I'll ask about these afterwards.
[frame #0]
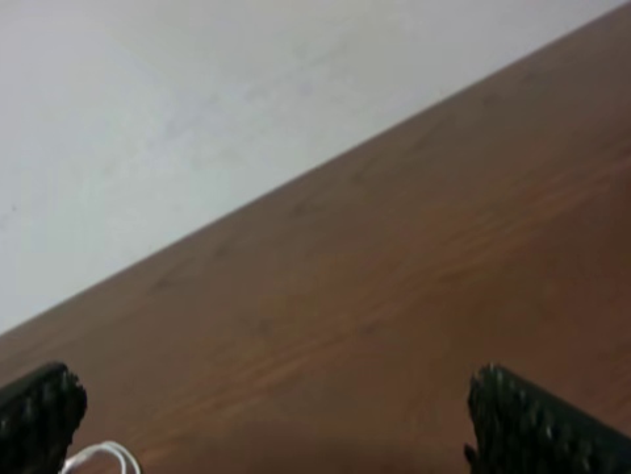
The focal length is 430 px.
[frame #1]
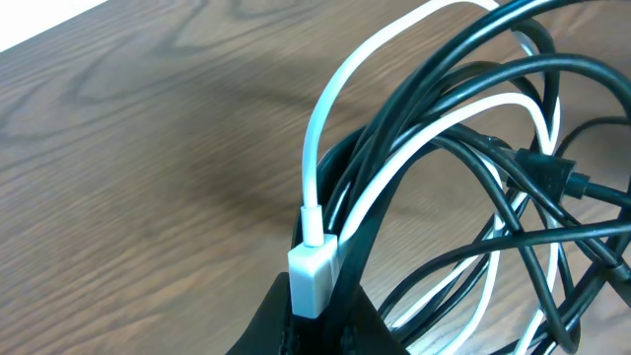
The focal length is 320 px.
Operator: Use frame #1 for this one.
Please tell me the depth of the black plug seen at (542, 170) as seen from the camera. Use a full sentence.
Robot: Measured from the camera, the black plug seen at (542, 170) is 11.2 cm away.
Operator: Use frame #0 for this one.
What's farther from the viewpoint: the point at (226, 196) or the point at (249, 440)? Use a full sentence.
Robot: As for the point at (226, 196) and the point at (249, 440), the farther away is the point at (226, 196).
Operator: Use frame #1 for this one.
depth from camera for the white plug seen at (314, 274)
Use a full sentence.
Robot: The camera sees the white plug seen at (314, 274) at a depth of 7.3 cm.
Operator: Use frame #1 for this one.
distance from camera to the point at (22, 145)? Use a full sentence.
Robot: Measured from the camera, the point at (22, 145) is 32.5 cm away.
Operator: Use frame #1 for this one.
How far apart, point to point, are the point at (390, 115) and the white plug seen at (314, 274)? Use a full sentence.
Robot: The point at (390, 115) and the white plug seen at (314, 274) are 4.4 cm apart.
